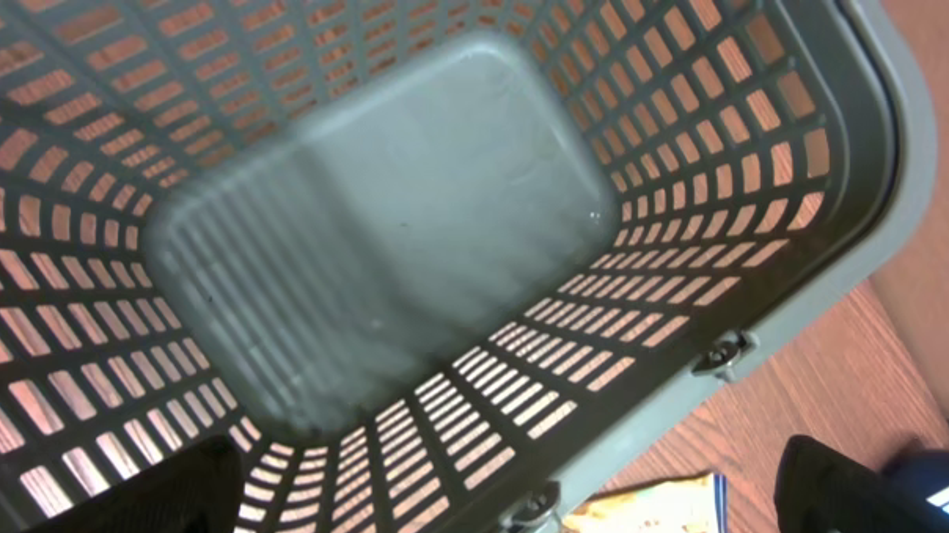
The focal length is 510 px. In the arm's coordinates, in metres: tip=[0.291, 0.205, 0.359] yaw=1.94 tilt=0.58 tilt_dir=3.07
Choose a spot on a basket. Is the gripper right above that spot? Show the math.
Basket: at (412, 236)
Where the gripper would land: (389, 348)
Error right in the image ≈ 0.017 m
Error up in the image ≈ 0.093 m
Image right, in the arm's axes = (cos(yaw), sin(yaw)) = (cos(1.94), sin(1.94)) = (-0.361, 0.933)
Image up, in the arm's axes = (-sin(yaw), cos(yaw)) = (-0.933, -0.361)
Move = error right × image right + error up × image up = 0.017 × (-0.361, 0.933) + 0.093 × (-0.933, -0.361) = (-0.093, -0.018) m
Target = tip + move = (0.291, 0.205) + (-0.093, -0.018) = (0.198, 0.187) m
Length of the move = √((-0.093)² + (-0.018)²) = 0.095 m
Lined up (within 0.02 m)? 0.095 ≥ 0.02, so no
